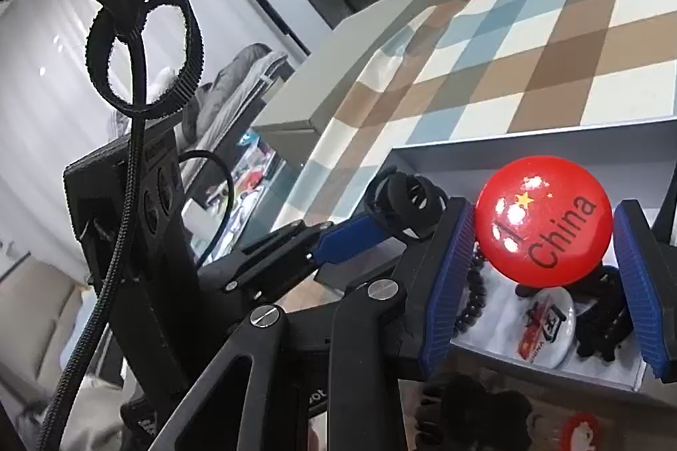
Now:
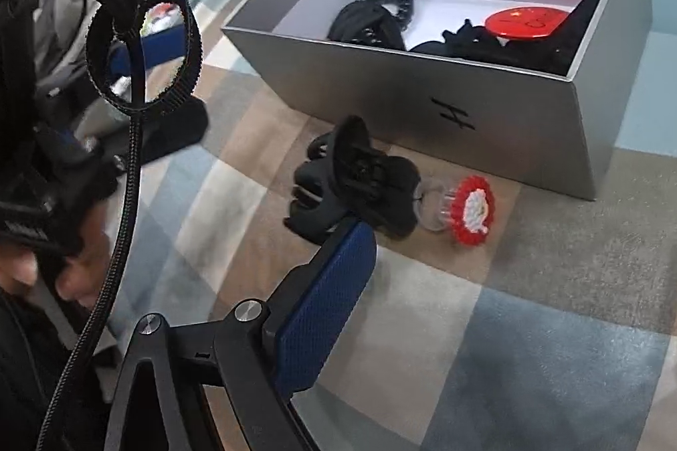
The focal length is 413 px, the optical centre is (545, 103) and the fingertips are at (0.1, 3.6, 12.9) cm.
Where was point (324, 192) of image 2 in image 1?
[444, 436]
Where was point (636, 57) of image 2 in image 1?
out of view
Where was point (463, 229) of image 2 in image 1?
out of view
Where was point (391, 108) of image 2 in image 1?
[495, 366]
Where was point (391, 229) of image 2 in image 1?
out of view
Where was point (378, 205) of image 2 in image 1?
[493, 441]
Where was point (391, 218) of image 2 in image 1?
[506, 448]
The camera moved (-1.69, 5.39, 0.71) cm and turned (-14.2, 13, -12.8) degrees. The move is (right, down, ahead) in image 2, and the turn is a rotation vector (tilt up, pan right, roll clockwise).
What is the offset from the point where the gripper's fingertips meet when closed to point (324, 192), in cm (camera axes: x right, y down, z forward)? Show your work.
Same point in image 1: (444, 436)
Lens distortion: too large to triangulate
Depth by eye: about 12.7 cm
Right of the camera: about -7.7 cm
Down from the camera: about 3.1 cm
From the fingertips = (right, down, depth) - fingertips = (-7.7, 3.1, 12.7) - (0.1, 3.6, 12.9) = (-7.8, -0.5, -0.2) cm
If I closed now, would that point be between the fingertips? no
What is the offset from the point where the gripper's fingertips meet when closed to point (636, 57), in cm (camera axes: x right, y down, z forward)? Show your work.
Same point in image 1: out of view, so can't triangulate
Depth by eye: about 16.1 cm
Right of the camera = (x - centre x) * depth / focal length = (636 - 545) * 16.1 / 413 = 3.5 cm
Down from the camera = (y - centre y) * depth / focal length = (57 - 103) * 16.1 / 413 = -1.8 cm
From the fingertips = (right, down, depth) - fingertips = (3.5, -1.8, 16.1) - (0.1, 3.6, 12.9) = (3.4, -5.4, 3.2) cm
If I closed now, would that point be between the fingertips? no
